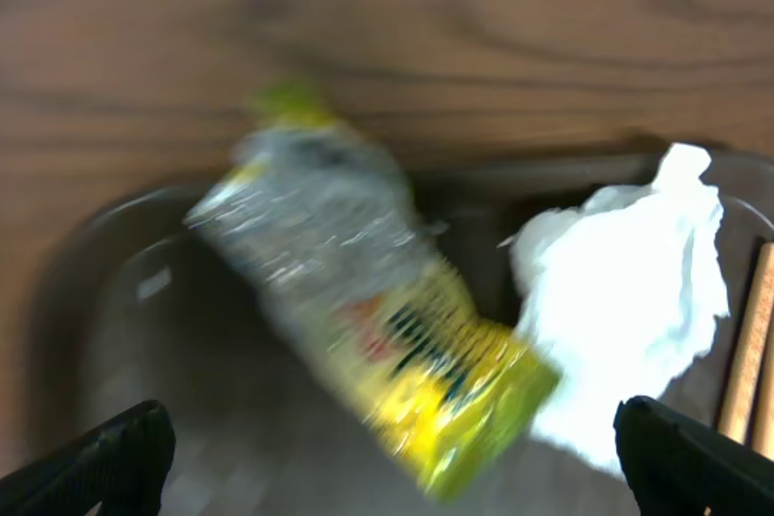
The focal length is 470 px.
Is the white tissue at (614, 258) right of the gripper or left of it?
Right, I think.

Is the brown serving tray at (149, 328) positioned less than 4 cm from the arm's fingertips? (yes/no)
No.

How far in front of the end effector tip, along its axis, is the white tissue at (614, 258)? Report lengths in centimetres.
About 7.0 cm.

